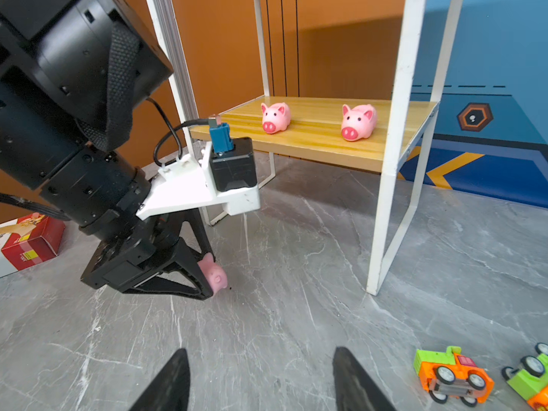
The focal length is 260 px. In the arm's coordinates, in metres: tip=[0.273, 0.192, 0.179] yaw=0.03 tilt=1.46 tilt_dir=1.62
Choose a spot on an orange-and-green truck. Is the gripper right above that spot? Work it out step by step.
Orange-and-green truck: at (545, 380)
Spot straight below the gripper: below the image
Offset right in the image ≈ 0.211 m
Offset up in the image ≈ 0.048 m
Image right, in the arm's axes = (cos(yaw), sin(yaw)) = (cos(0.03), sin(0.03)) = (1.000, 0.030)
Image up, in the arm's axes = (-sin(yaw), cos(yaw)) = (-0.030, 1.000)
Move = offset right × image right + offset up × image up = 0.211 × (1.000, 0.030) + 0.048 × (-0.030, 1.000) = (0.210, 0.054) m
Target = tip + move = (0.273, 0.192) + (0.210, 0.054) = (0.483, 0.246) m
Distance to move = √(0.210² + 0.054²) = 0.217 m
Lined up (within 0.02 m)? 0.217 ≥ 0.02, so no
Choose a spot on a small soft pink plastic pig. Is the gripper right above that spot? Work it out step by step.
Small soft pink plastic pig: at (359, 117)
Spot straight below the gripper: below the image
Offset right in the image ≈ 0.104 m
Offset up in the image ≈ 0.208 m
Image right, in the arm's axes = (cos(yaw), sin(yaw)) = (cos(0.03), sin(0.03)) = (1.000, 0.030)
Image up, in the arm's axes = (-sin(yaw), cos(yaw)) = (-0.030, 1.000)
Move = offset right × image right + offset up × image up = 0.104 × (1.000, 0.030) + 0.208 × (-0.030, 1.000) = (0.098, 0.211) m
Target = tip + move = (0.273, 0.192) + (0.098, 0.211) = (0.371, 0.403) m
Distance to move = √(0.098² + 0.211²) = 0.233 m
Lined up (within 0.02 m)? 0.233 ≥ 0.02, so no
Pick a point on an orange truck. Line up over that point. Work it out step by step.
Orange truck: at (451, 377)
Spot straight below the gripper: below the image
Offset right in the image ≈ 0.140 m
Offset up in the image ≈ 0.051 m
Image right, in the arm's axes = (cos(yaw), sin(yaw)) = (cos(0.03), sin(0.03)) = (1.000, 0.030)
Image up, in the arm's axes = (-sin(yaw), cos(yaw)) = (-0.030, 1.000)
Move = offset right × image right + offset up × image up = 0.140 × (1.000, 0.030) + 0.051 × (-0.030, 1.000) = (0.138, 0.055) m
Target = tip + move = (0.273, 0.192) + (0.138, 0.055) = (0.411, 0.247) m
Distance to move = √(0.138² + 0.055²) = 0.149 m
Lined up to begin with (within 0.02 m)? 0.149 ≥ 0.02, so no
